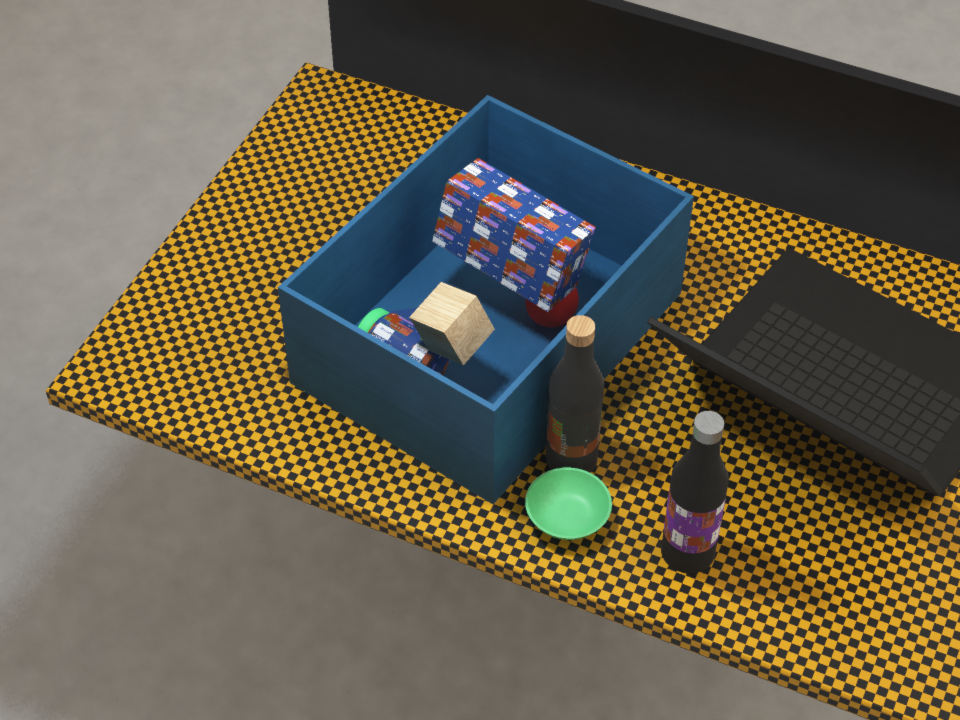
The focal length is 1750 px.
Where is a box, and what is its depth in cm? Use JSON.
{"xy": [513, 234], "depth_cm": 202.4}
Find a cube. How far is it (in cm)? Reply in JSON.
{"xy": [452, 323], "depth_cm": 196.3}
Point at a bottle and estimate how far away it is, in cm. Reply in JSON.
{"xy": [696, 499], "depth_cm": 182.0}
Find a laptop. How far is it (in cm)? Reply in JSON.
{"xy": [843, 367], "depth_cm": 209.8}
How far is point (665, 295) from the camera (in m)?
2.146
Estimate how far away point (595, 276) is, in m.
2.206
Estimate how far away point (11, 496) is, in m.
2.962
